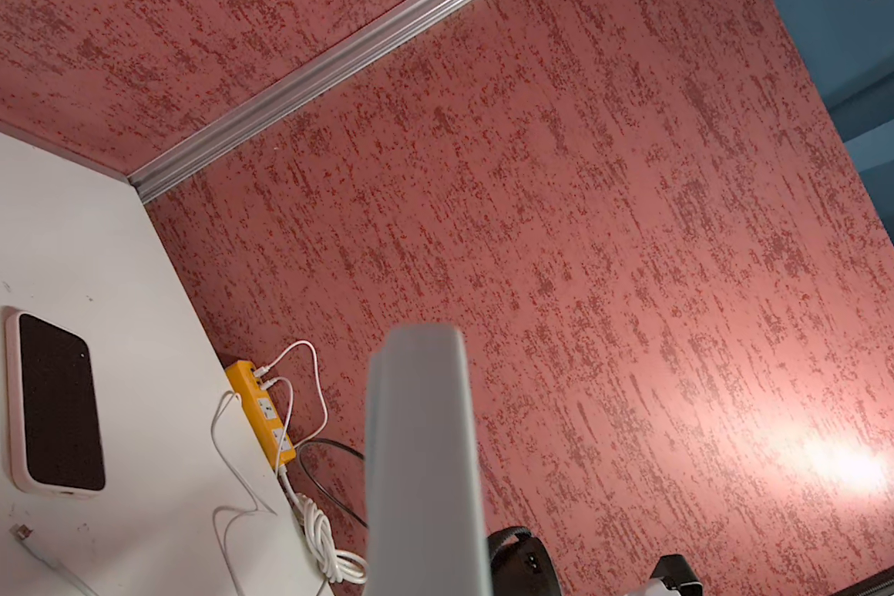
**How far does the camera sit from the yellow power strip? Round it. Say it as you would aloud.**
seventy-seven centimetres

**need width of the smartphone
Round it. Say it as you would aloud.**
seven centimetres

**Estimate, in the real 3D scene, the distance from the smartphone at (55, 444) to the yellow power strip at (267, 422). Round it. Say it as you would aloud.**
thirty-seven centimetres

